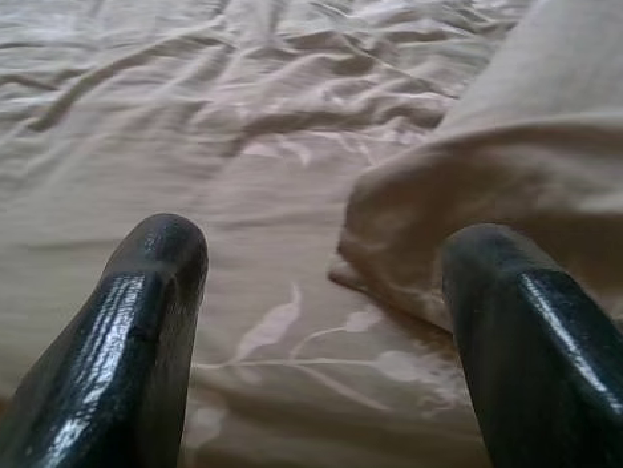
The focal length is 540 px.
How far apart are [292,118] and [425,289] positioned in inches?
8.54

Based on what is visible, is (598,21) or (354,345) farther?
(598,21)

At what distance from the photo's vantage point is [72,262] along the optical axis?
15.76 inches

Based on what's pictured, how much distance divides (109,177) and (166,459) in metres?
0.413

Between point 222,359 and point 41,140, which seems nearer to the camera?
point 222,359

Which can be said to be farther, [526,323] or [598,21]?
[598,21]

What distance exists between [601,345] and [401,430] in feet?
1.036

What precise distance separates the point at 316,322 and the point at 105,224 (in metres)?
0.186

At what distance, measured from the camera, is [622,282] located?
1.062 feet

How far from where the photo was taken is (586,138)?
13.34 inches

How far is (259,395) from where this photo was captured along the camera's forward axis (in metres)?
0.357

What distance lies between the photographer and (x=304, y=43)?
569 mm

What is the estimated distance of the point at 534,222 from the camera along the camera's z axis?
337 mm

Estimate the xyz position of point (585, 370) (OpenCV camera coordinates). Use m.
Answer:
(0.031, 0.015, 0.063)

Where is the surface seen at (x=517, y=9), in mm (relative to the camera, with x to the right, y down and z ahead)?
(240, -261, 630)

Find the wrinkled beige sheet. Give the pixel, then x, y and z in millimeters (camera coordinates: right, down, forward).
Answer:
[125, 99], at (-179, -130, 506)

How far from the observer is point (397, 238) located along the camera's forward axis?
0.374 m

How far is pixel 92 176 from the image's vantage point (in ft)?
1.479
